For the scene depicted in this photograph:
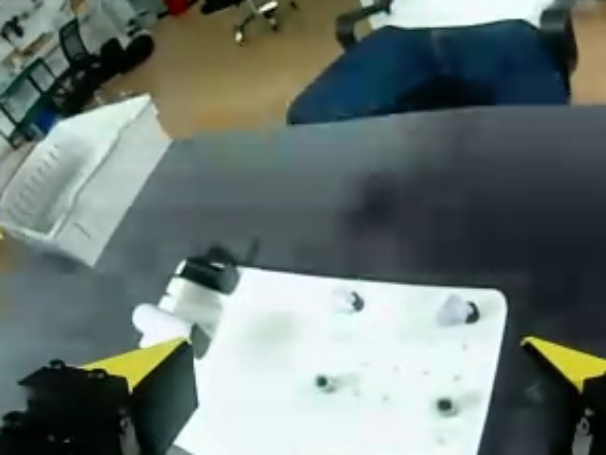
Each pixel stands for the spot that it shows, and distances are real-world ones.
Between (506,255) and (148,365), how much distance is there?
0.833ft

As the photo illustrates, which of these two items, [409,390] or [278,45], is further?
[278,45]

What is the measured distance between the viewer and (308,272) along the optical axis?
0.357m

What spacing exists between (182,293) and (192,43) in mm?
3638

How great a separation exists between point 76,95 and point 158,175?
3403 mm

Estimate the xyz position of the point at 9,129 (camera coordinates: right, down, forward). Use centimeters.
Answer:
(-299.3, -88.5, 369.8)

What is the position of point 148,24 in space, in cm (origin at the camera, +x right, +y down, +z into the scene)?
(-192.3, -234.8, 470.8)

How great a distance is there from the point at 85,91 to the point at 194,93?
4.268 feet

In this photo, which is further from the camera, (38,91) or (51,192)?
(38,91)

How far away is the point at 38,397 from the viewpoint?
6.6cm

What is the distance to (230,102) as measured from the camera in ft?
8.011

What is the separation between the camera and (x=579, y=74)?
4.355 ft

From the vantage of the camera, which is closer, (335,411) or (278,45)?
(335,411)

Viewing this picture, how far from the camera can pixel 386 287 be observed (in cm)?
30.5

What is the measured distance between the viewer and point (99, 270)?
517 millimetres

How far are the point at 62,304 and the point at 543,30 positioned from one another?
0.941m

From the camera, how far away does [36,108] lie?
3.433 metres

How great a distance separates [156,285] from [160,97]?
292.6 centimetres

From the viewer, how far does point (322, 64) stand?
2.231 m

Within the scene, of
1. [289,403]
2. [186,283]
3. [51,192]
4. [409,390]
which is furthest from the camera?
[51,192]

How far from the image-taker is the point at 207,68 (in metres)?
2.970

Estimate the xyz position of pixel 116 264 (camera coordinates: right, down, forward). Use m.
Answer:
(-0.226, 0.047, 0.505)

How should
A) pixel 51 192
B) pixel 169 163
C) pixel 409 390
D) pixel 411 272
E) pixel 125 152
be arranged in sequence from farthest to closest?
pixel 51 192 → pixel 169 163 → pixel 125 152 → pixel 411 272 → pixel 409 390
